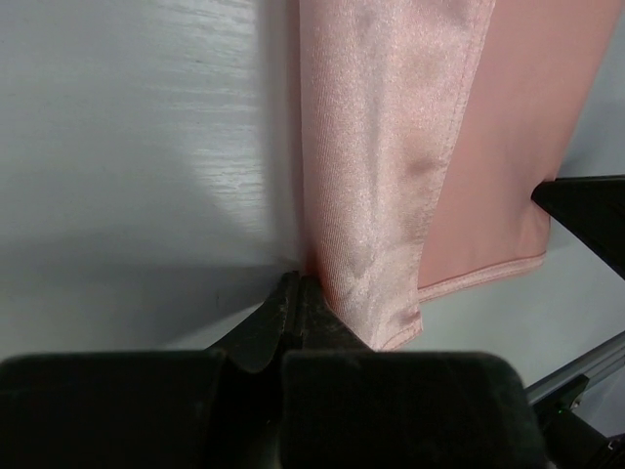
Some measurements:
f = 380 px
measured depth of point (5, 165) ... 87 millimeters
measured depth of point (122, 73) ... 92 millimeters
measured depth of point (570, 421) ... 443 millimeters
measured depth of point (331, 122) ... 118 millimeters
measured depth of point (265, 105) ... 114 millimeters
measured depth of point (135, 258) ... 113 millimeters
